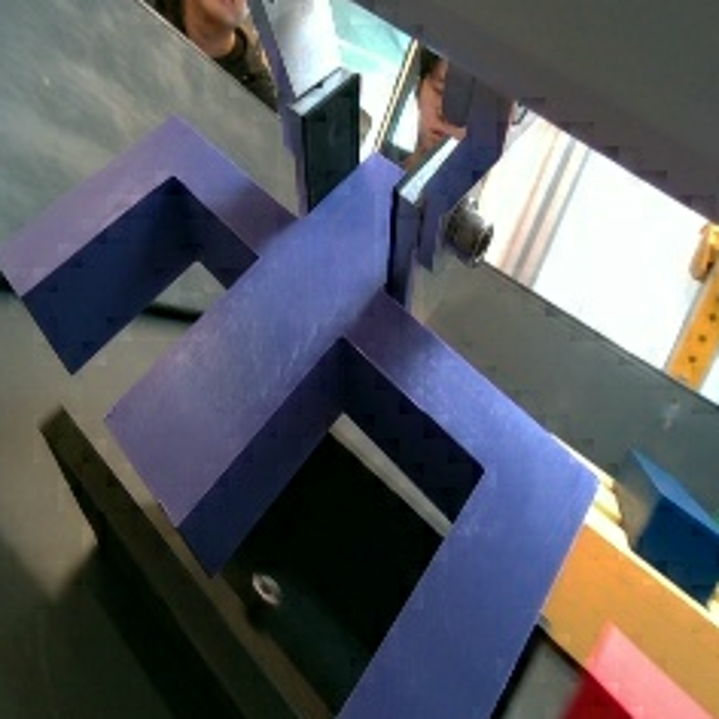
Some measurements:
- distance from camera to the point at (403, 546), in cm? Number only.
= 15.8
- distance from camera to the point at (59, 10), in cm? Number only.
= 30.3
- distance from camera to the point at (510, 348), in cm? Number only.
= 56.7
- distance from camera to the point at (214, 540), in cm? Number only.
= 16.0
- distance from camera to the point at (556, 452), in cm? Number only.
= 15.7
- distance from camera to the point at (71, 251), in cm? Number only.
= 19.6
